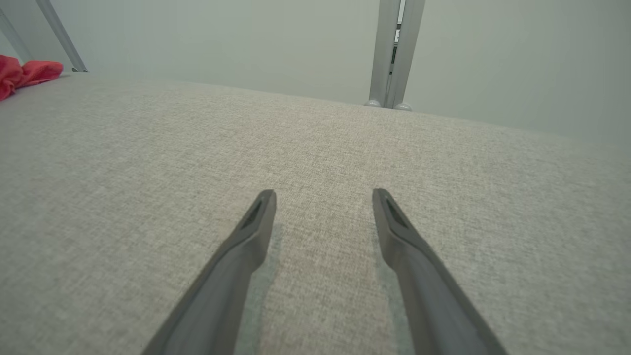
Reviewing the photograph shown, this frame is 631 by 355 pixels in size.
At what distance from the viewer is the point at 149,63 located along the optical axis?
66.3cm

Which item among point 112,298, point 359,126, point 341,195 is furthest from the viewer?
point 359,126

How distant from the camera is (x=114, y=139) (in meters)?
0.191

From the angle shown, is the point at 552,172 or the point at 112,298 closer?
the point at 112,298

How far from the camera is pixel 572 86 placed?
15.03 inches

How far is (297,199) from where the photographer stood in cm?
13.1

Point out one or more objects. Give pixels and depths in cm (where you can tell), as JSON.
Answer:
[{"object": "slanted bar", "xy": [61, 34], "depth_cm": 68.7}, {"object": "grey upright post", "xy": [394, 54], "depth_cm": 45.4}, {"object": "garment", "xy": [24, 76]}]

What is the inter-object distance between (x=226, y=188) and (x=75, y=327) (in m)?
0.083

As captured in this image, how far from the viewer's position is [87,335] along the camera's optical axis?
0.272 ft

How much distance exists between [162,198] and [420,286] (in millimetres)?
134

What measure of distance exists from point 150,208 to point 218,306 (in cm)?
9.6

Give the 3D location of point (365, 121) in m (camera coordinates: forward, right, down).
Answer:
(0.204, 0.042, -0.046)

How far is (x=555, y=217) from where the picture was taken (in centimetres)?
11.7

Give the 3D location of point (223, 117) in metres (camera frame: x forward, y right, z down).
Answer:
(0.214, -0.081, -0.052)

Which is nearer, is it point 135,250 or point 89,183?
point 135,250

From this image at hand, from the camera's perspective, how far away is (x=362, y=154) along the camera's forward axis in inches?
6.45

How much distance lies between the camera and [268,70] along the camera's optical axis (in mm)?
561

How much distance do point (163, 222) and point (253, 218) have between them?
63 millimetres
